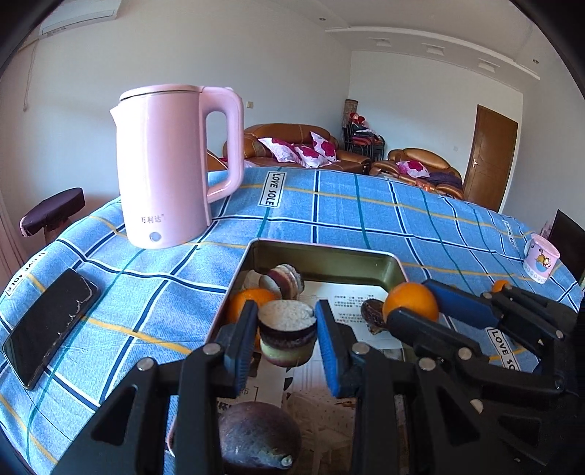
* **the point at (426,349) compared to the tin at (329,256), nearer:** The point at (426,349).
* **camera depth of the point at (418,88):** 2.725 metres.
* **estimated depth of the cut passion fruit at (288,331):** 0.102 metres.
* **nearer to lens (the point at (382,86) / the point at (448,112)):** The point at (448,112).
